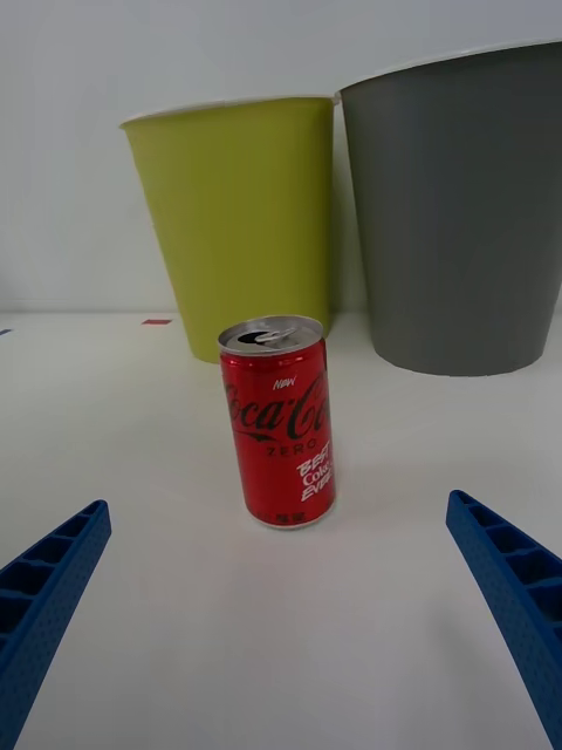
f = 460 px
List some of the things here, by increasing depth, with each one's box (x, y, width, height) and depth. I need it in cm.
1. red soda can: [219, 316, 116, 213], 20.2 cm
2. dark gray trash bin: [342, 42, 220, 333], 30.9 cm
3. yellow-green trash bin: [122, 96, 212, 266], 38.2 cm

